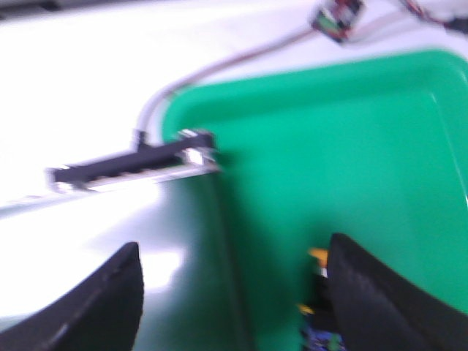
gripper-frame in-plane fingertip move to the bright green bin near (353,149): 10 centimetres right, 2 centimetres down
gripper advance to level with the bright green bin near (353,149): 19 centimetres
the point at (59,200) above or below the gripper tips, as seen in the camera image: above
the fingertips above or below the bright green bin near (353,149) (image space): below
